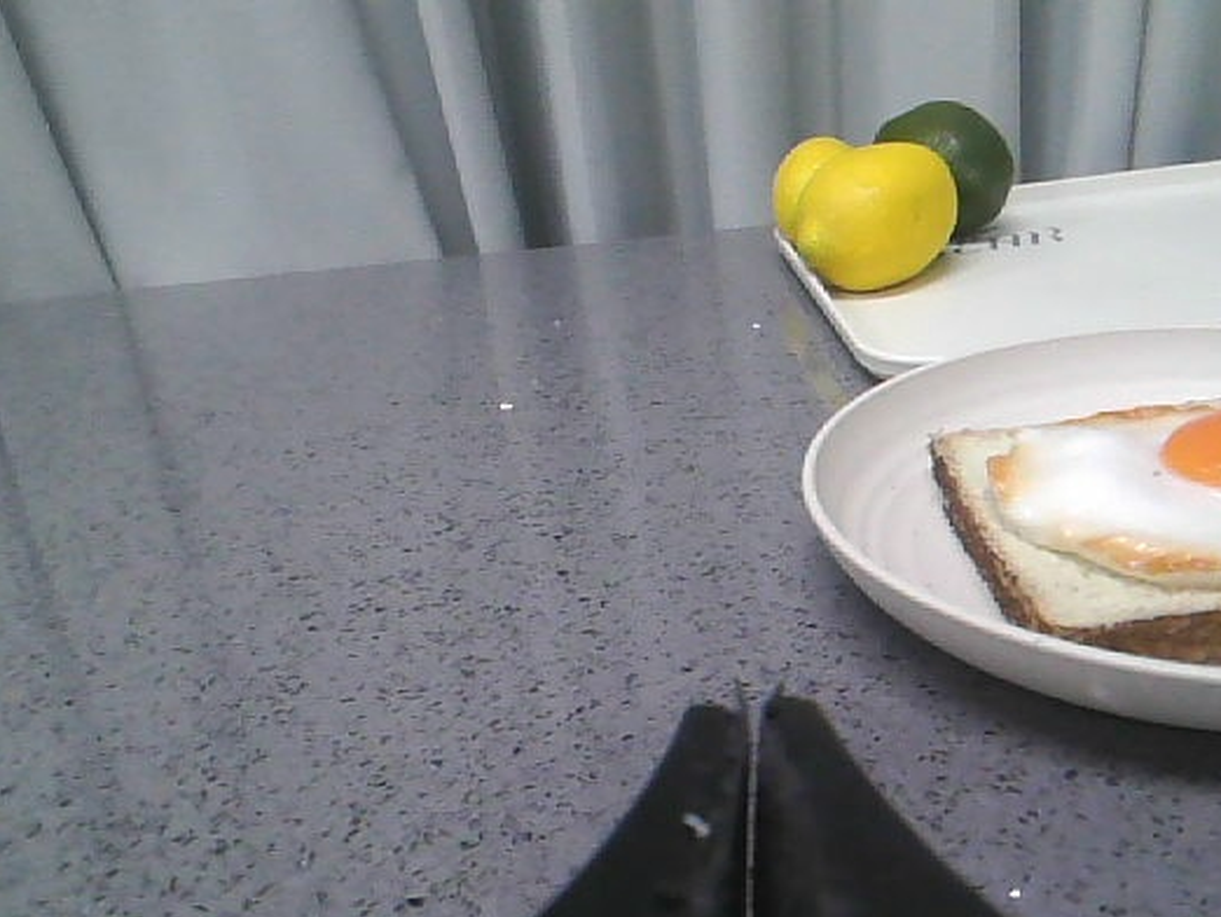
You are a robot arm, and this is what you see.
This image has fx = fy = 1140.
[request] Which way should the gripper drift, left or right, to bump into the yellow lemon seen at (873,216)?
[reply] right
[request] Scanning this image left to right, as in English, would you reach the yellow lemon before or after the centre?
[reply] after
